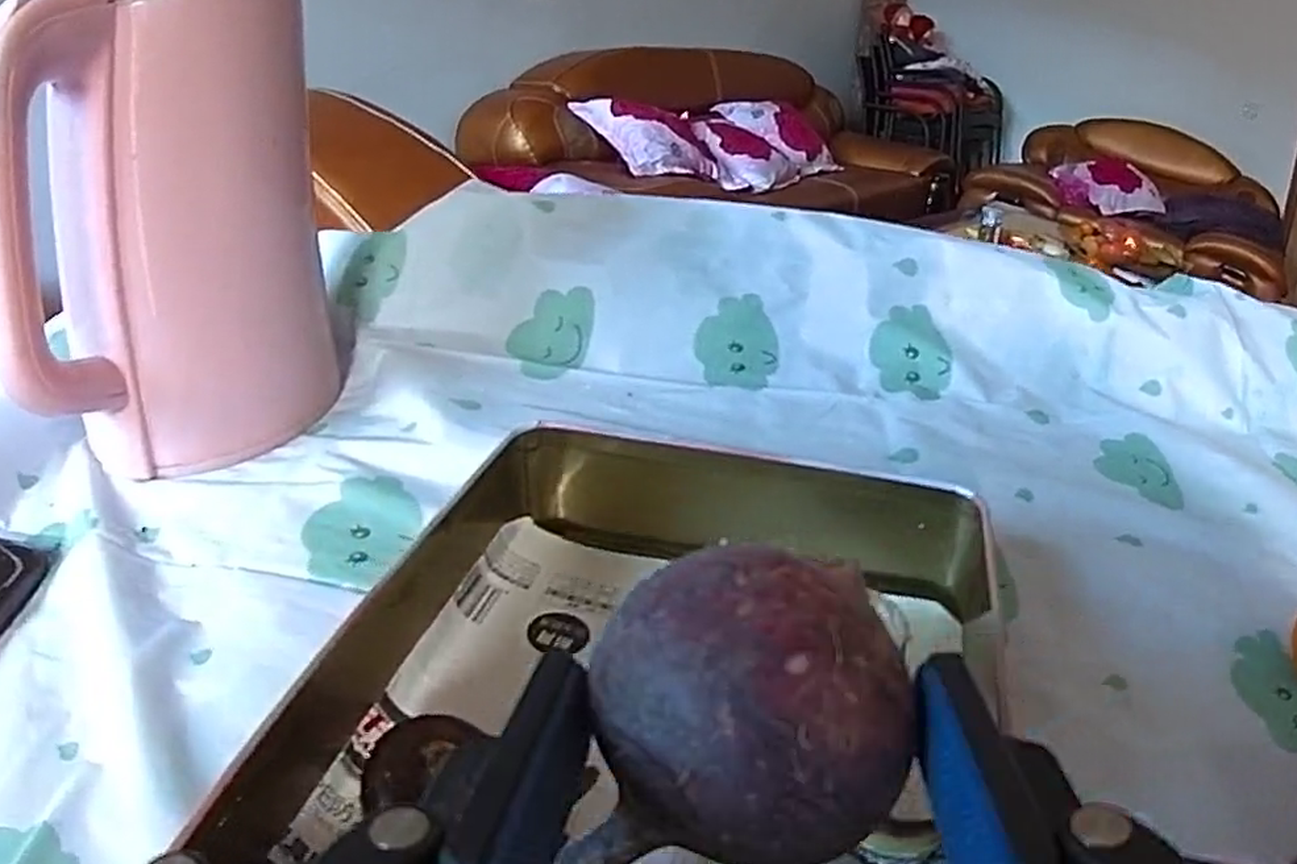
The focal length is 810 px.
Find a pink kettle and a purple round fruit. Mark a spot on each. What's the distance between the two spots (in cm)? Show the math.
Pink kettle: pixel (198, 361), depth ≈ 27.6 cm
Purple round fruit: pixel (747, 676), depth ≈ 9.9 cm
Difference across the image ≈ 24.0 cm
Depth difference = 27.6 - 9.9 = 17.7 cm
Straight-line distance = √(difference across the image² + depth difference²) = √(24.0² + 17.7²) = 29.8 cm
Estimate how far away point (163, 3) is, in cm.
20.3
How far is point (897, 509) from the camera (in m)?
0.248
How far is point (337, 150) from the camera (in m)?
1.100
